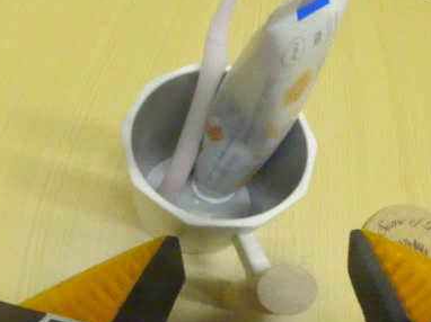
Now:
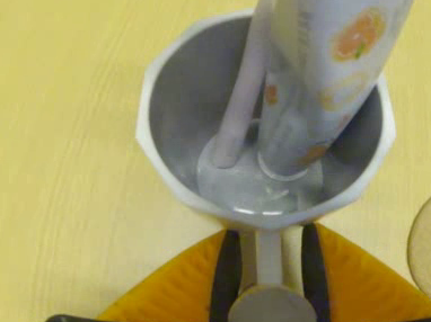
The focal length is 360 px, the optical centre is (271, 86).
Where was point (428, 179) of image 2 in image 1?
[366, 200]
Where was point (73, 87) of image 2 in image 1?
[59, 105]
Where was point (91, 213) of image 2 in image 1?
[76, 221]
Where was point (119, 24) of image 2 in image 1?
[102, 51]
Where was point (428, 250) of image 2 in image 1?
hidden
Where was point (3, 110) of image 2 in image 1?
out of view
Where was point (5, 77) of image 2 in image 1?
out of view
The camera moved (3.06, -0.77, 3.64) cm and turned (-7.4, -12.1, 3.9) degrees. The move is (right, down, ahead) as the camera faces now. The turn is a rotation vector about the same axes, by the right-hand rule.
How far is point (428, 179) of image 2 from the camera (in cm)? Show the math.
Match in image 1: (366, 200)
Lens distortion: too large to triangulate
Depth: about 20.3 cm
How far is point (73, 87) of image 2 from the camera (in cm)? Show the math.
Match in image 1: (59, 105)
Lens distortion: too large to triangulate
Depth: about 20.9 cm
